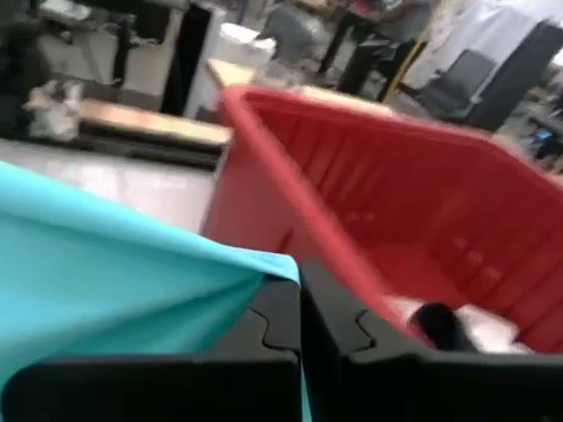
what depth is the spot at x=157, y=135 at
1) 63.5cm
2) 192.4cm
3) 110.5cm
1) 63.5cm
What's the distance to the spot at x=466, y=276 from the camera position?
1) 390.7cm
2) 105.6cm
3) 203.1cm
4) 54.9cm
4) 54.9cm
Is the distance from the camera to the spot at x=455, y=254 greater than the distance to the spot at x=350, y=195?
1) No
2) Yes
2) Yes
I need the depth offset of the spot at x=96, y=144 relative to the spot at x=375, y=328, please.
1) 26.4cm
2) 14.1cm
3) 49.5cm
3) 49.5cm
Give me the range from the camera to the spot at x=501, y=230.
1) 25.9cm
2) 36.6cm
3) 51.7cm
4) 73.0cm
3) 51.7cm
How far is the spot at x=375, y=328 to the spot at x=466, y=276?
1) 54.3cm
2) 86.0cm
1) 54.3cm
